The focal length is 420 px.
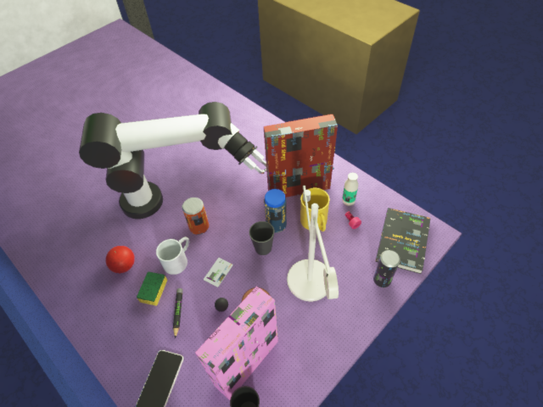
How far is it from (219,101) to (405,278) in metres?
1.040

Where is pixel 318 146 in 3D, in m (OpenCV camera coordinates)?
(0.143, -0.174, 1.283)

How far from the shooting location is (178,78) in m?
1.878

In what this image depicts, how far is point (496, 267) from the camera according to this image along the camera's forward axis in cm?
216.6

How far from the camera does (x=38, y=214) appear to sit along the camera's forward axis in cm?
145.3

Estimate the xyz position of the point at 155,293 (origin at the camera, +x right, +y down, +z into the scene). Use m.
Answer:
(-0.335, 0.261, 1.218)

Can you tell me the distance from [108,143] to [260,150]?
0.600 metres

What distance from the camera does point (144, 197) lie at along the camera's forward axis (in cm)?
139.5

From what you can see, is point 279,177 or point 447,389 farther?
point 447,389

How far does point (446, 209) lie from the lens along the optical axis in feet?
7.864

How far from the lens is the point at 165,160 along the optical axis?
1.580 metres

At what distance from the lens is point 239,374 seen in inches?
40.23

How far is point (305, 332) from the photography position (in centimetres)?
116.8

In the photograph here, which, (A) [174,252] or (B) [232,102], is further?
(B) [232,102]

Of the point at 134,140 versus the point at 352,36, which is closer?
the point at 134,140

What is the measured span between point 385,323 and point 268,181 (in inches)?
22.45

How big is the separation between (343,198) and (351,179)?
0.356 ft
